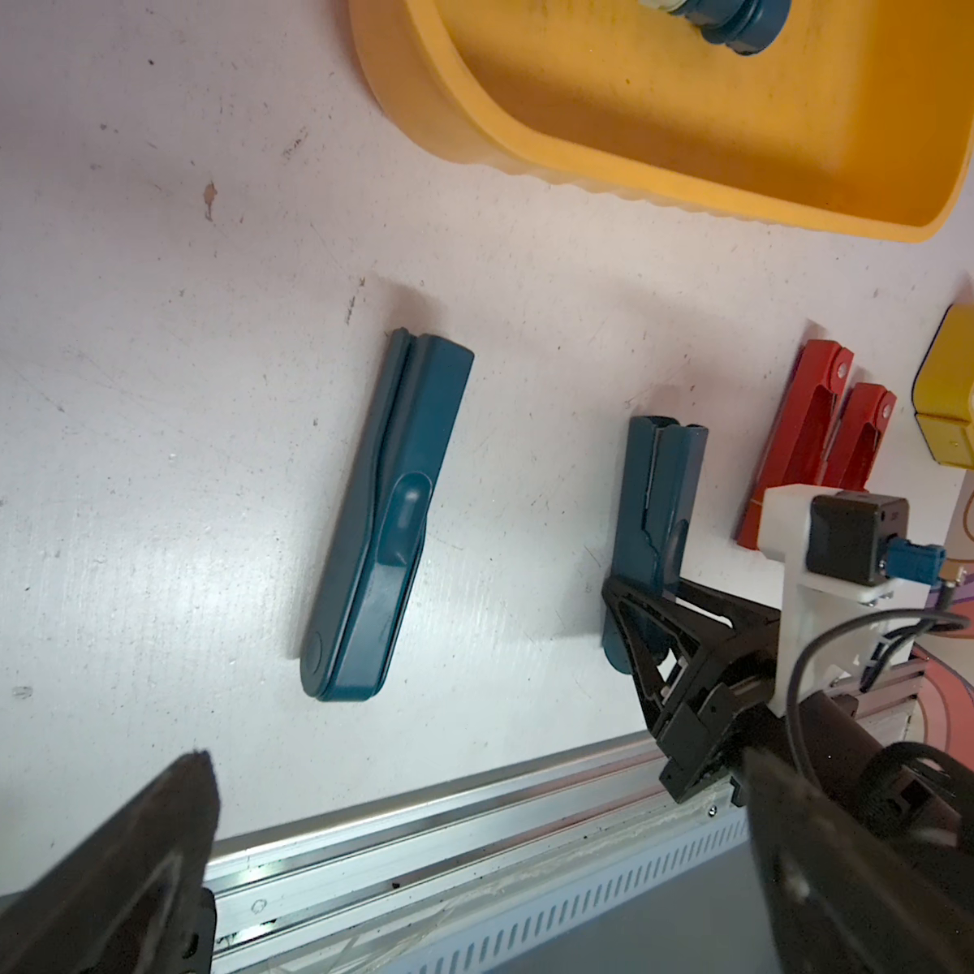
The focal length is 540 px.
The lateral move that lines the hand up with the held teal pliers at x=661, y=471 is 10.2 cm to the right.
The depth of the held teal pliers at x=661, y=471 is 29.1 cm.
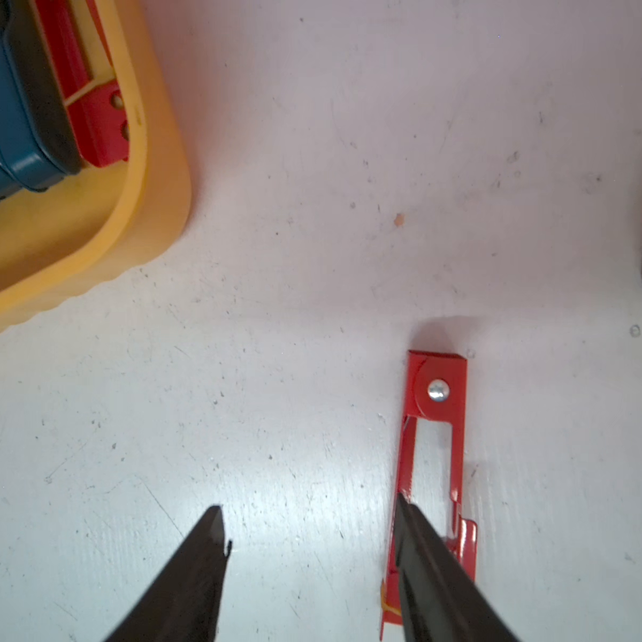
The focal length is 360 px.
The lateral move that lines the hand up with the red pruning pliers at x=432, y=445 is 6.1 cm to the right.
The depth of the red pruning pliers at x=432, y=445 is 20.0 cm.
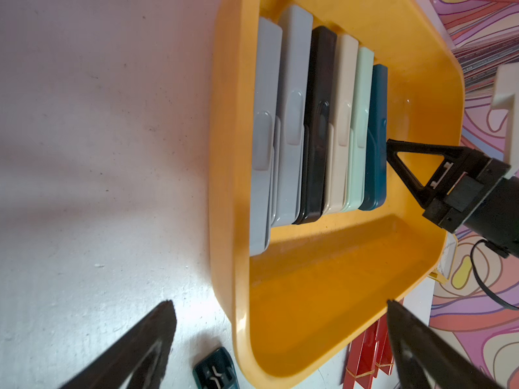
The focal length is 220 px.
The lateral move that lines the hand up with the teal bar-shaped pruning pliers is 9.9 cm to the right.
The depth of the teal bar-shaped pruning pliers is 21.6 cm.
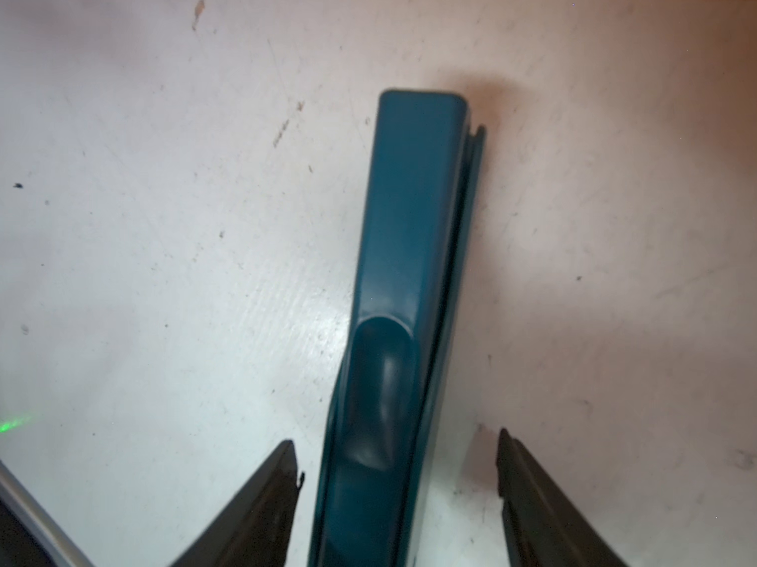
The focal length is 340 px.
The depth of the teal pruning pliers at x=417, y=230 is 8.1 cm.
